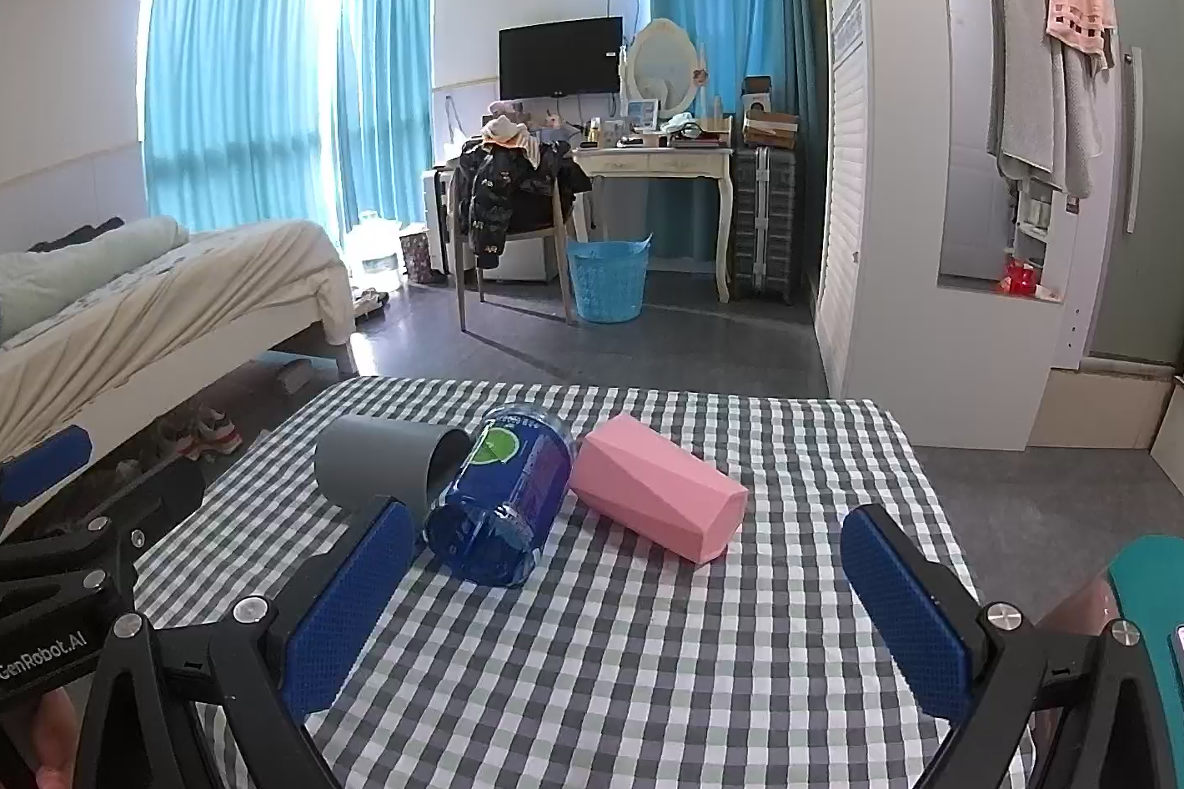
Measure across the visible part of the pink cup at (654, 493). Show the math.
Physical size ≈ 5.7 cm
Edges: (633, 530), (681, 449)
Size in pixels = √((681 - 633)² + (530 - 449)²) = 94 px
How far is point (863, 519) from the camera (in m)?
0.09
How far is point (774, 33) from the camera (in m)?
2.18
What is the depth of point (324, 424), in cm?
43.5
